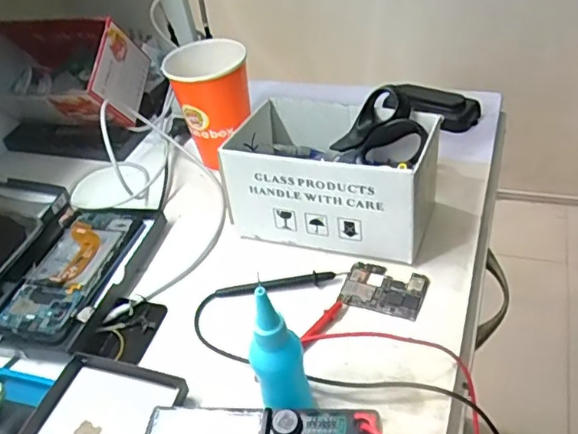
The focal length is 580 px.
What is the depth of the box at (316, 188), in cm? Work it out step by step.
Opposite edges: (219, 164), (435, 191)
Physical size ≈ 20.1 cm
Size in pixels = √((435 − 219)² + (191 − 164)²) = 218 px
Distance from the camera = focal length × physical size / size in pixels = 580 × 20.1 / 218 = 53.5 cm
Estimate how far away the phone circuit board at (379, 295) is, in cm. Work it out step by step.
Opposite edges: (345, 279), (424, 299)
Physical size ≈ 6.9 cm
Size in pixels = √((424 − 345)² + (299 − 279)²) = 81 px
Distance from the camera = focal length × physical size / size in pixels = 580 × 6.9 / 81 = 49.4 cm
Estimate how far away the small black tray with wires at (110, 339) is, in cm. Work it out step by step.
Opposite edges: (79, 351), (165, 305)
Physical size ≈ 8.4 cm
Size in pixels = √((165 − 79)² + (351 − 305)²) = 98 px
Distance from the camera = focal length × physical size / size in pixels = 580 × 8.4 / 98 = 49.7 cm
